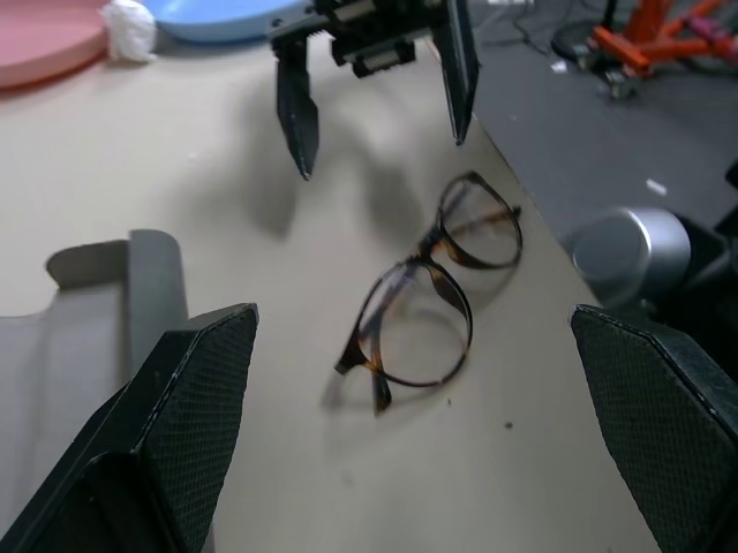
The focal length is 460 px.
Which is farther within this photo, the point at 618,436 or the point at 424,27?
the point at 424,27

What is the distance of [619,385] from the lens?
8.2 cm

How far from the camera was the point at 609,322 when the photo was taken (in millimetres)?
86

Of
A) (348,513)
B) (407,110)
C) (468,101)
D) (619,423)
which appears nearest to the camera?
(619,423)

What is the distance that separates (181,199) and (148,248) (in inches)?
3.21

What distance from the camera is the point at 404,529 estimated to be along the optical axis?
0.146 metres

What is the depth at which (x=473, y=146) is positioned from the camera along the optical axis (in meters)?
0.274

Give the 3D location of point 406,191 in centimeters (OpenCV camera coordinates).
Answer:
(2.1, -4.9, 25.4)

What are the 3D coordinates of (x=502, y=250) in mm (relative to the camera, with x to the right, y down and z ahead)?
(64, -14, 219)

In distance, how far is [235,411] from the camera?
8.8 cm

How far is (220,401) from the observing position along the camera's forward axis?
0.081 m

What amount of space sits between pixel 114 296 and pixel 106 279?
0.034 ft

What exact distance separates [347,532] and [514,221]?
16.1cm

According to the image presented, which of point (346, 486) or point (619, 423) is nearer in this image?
point (619, 423)

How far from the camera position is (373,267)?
22.0cm

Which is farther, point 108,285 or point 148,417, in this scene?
point 108,285

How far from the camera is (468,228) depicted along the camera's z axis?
0.756ft

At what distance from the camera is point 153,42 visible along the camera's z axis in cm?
41.1

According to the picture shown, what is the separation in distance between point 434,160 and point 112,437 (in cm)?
24.1

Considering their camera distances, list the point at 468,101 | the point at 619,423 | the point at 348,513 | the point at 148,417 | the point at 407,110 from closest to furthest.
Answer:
the point at 148,417 → the point at 619,423 → the point at 348,513 → the point at 468,101 → the point at 407,110

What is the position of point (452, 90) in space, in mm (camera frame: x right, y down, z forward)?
(37, -84, 201)

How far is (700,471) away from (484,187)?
0.204 meters

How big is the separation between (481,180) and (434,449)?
153mm
